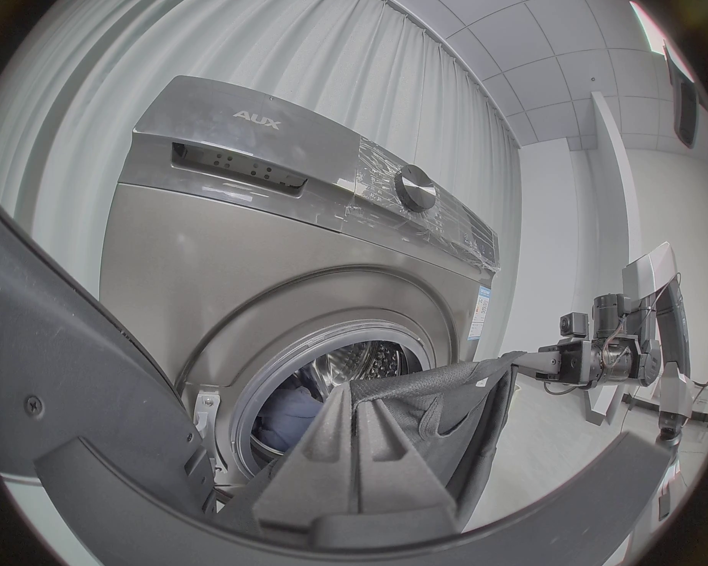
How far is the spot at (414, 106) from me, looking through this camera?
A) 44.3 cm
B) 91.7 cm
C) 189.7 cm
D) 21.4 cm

B) 91.7 cm

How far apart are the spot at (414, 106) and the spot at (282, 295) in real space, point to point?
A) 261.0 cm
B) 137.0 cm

B) 137.0 cm

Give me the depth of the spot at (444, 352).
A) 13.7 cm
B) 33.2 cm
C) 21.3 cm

B) 33.2 cm

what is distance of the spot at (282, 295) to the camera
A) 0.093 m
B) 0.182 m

B) 0.182 m

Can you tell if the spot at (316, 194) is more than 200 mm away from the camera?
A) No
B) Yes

A) No

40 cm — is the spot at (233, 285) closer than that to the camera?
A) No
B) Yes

B) Yes

